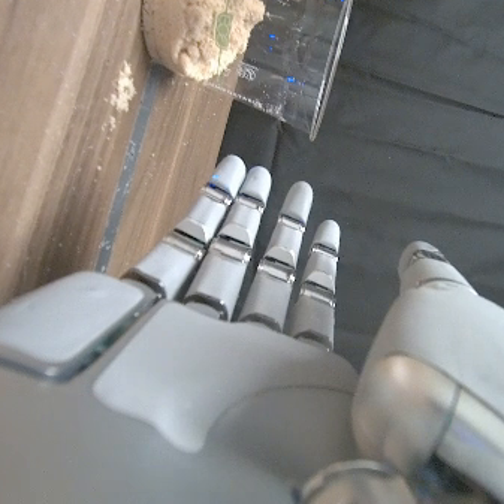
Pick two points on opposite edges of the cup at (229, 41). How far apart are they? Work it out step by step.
True span ≈ 12.2 cm
Edge pixels: (144, 22), (336, 65)
Span in pixels = √((336 − 144)² + (65 − 22)²) = 197 px
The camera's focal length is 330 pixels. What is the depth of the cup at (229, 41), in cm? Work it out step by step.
Distance from the camera = focal length × true span / span in pixels = 330 × 12.2 / 197 = 20.4 cm
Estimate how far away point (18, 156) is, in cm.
13.9
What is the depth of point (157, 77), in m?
0.249
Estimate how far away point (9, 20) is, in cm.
12.1
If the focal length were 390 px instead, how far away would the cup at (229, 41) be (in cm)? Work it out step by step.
Distance from the camera = focal length × true span / span in pixels = 390 × 12.2 / 197 = 24.2 cm
